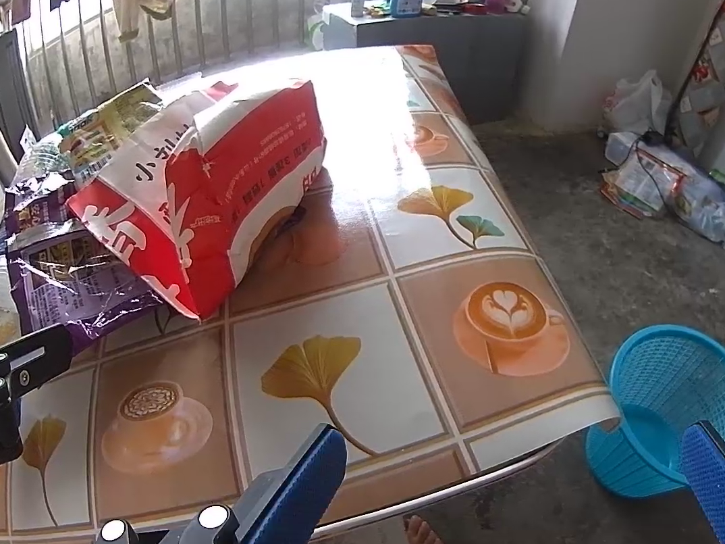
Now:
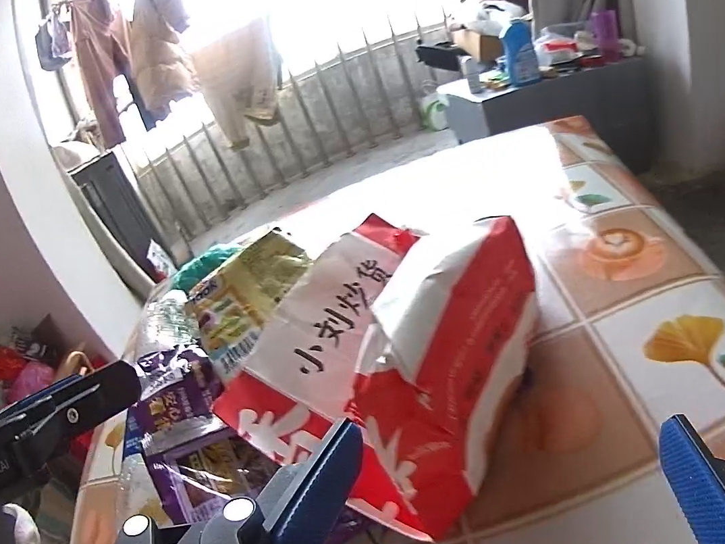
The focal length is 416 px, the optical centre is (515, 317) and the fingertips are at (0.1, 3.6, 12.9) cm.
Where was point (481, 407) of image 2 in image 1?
[254, 214]
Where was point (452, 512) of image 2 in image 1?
[218, 295]
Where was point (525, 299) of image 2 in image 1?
[309, 149]
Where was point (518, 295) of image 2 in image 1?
[304, 143]
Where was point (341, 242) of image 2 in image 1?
[190, 96]
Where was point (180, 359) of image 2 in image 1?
[48, 182]
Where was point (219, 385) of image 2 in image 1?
[74, 193]
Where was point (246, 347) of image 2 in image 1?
[101, 164]
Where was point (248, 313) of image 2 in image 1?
[110, 141]
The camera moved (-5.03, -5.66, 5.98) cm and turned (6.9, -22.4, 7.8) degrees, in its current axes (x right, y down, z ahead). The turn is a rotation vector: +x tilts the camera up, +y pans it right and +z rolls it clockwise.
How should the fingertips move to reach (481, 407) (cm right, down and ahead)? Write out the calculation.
Same point in image 1: (254, 214)
Lens distortion: too large to triangulate
Estimated depth: about 17.8 cm
Right of the camera = (x - centre x) * depth / focal length = (481 - 515) * 17.8 / 416 = -1.5 cm
Down from the camera = (y - centre y) * depth / focal length = (407 - 317) * 17.8 / 416 = 3.9 cm
From the fingertips = (right, down, depth) - fingertips = (-1.5, 3.9, 17.8) - (0.1, 3.6, 12.9) = (-1.6, 0.3, 4.9) cm
If I closed now, would that point be between the fingertips? no
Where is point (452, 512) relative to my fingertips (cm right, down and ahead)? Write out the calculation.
Same point in image 1: (218, 295)
Lens distortion: too large to triangulate
Estimated depth: about 16.2 cm
Right of the camera: about -2.7 cm
Down from the camera: about 8.3 cm
From the fingertips = (right, down, depth) - fingertips = (-2.7, 8.3, 16.2) - (0.1, 3.6, 12.9) = (-2.8, 4.7, 3.3) cm
If I closed now, would that point be between the fingertips? no
